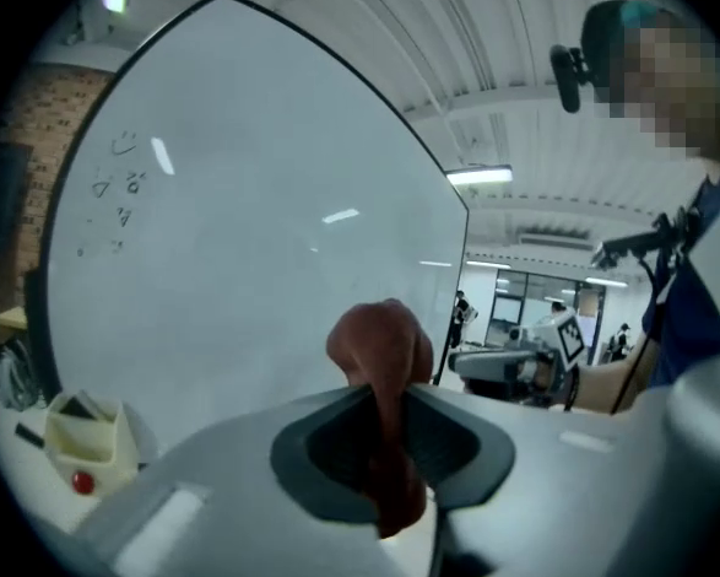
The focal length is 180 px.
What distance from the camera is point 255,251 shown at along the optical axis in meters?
0.268

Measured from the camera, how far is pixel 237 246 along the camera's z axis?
24.9cm

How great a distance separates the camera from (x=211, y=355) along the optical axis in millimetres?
232

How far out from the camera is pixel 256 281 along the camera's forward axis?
0.902ft

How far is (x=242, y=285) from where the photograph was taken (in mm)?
260

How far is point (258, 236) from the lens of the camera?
26.8cm

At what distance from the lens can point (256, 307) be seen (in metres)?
0.278

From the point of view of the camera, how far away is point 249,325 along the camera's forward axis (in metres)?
0.272
